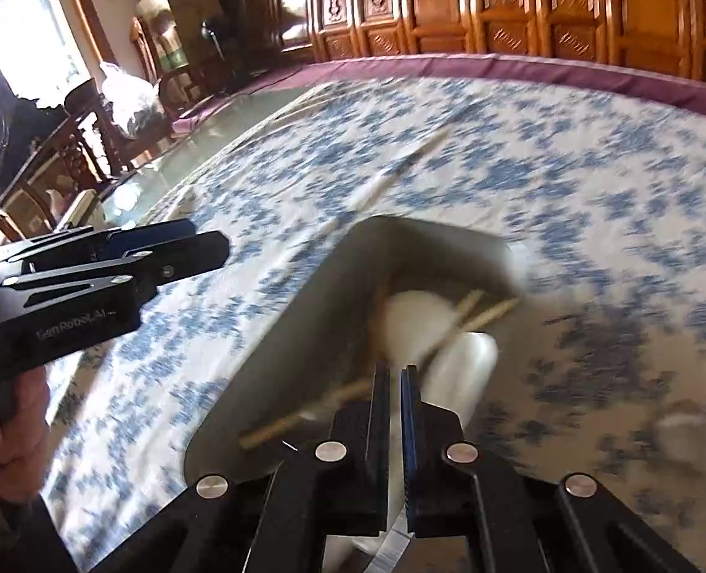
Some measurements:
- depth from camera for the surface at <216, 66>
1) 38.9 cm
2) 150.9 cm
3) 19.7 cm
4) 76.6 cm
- 2)
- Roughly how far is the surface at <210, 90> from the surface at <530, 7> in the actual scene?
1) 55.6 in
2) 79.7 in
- 1)
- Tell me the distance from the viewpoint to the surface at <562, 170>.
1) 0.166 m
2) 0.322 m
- 2)
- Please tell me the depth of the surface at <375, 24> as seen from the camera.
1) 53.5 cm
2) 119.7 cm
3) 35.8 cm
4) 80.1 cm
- 2)
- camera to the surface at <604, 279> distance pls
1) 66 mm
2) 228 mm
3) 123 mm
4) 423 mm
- 2)
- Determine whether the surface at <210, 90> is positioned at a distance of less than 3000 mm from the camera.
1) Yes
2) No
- 1)
